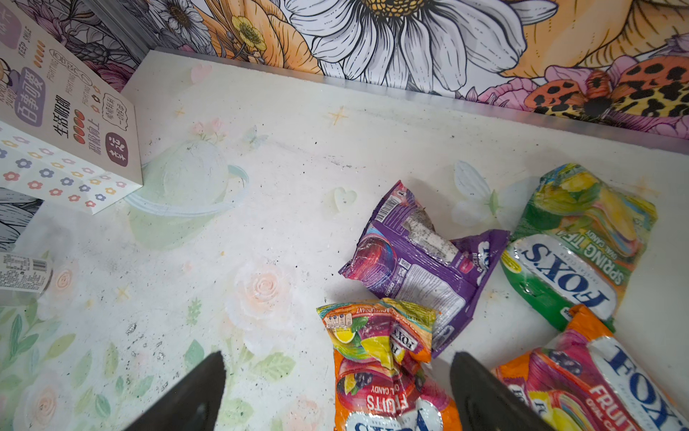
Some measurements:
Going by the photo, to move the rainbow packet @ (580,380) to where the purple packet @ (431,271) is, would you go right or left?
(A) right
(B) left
(B)
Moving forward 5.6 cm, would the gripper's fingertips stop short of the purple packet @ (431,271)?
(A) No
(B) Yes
(B)
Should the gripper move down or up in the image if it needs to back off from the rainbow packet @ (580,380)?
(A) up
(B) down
(A)
